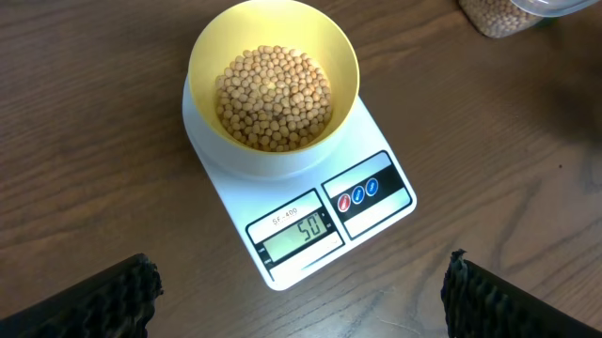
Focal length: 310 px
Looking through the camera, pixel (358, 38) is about 32 cm away.
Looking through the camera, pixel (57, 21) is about 29 cm away.
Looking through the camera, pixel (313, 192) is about 26 cm away.
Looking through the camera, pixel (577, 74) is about 33 cm away.
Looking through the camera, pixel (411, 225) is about 28 cm away.
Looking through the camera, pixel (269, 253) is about 25 cm away.
